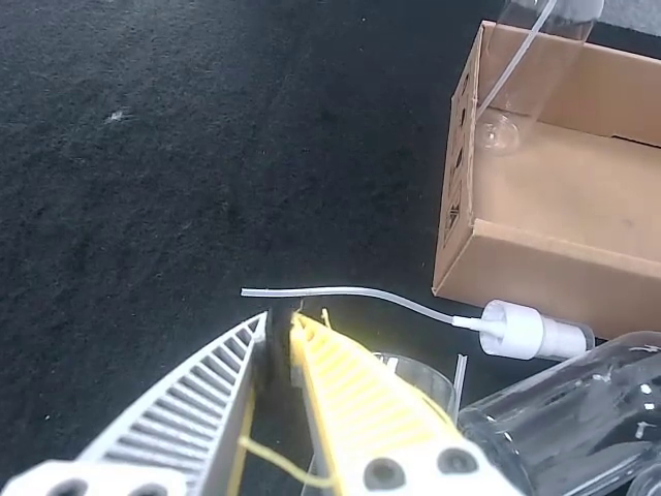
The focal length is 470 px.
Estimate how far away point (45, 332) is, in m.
0.21
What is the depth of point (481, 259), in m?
0.19
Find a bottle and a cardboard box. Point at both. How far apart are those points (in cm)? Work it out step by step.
Bottle: at (535, 41), depth ≈ 24.2 cm
Cardboard box: at (552, 224), depth ≈ 25.2 cm
Difference across the image ≈ 9.5 cm
Depth difference = 25.2 - 24.2 = 1.0 cm
Total distance = √(difference across the image² + depth difference²) = √(9.5² + 1.0²) = 9.6 cm
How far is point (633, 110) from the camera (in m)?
0.28
